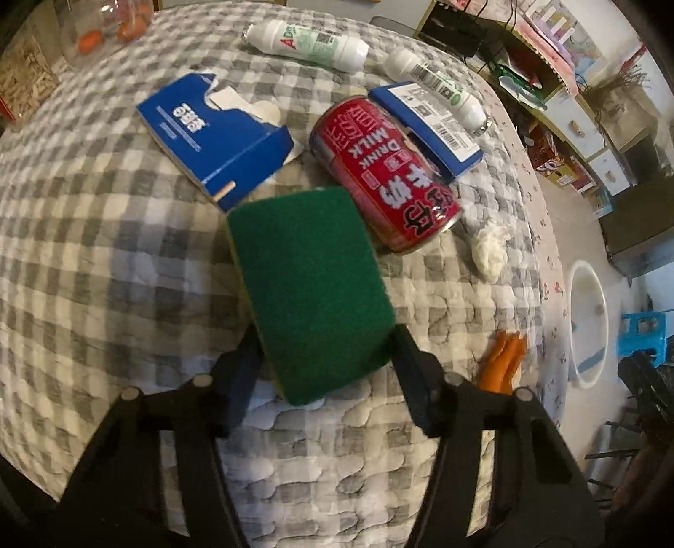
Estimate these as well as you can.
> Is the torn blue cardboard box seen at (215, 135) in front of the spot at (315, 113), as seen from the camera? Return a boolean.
true
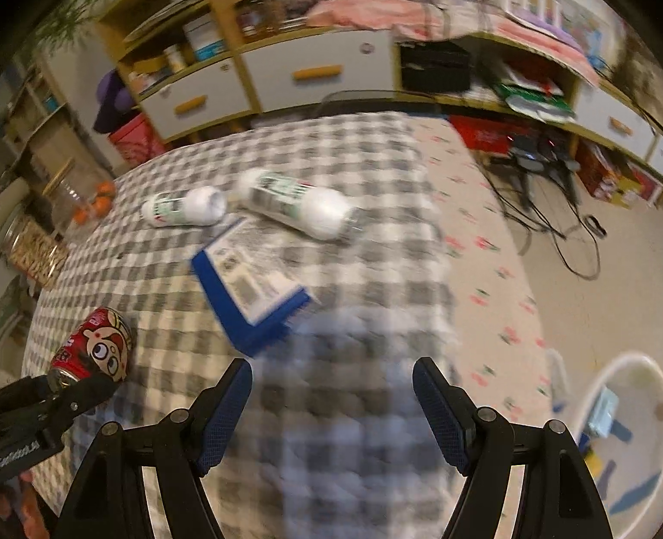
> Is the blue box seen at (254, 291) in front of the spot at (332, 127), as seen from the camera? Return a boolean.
true
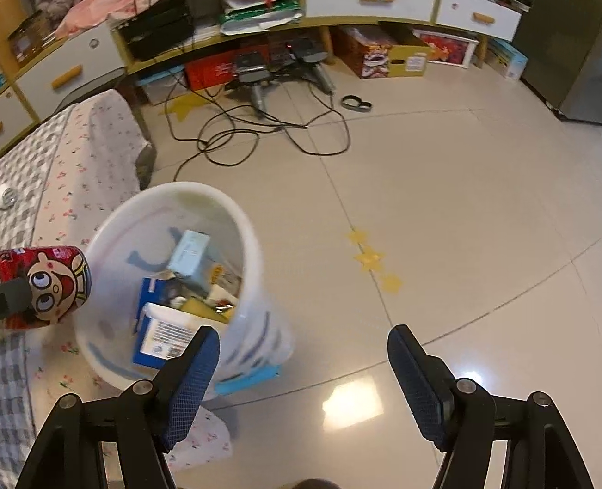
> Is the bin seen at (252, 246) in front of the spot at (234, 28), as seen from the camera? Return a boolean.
true
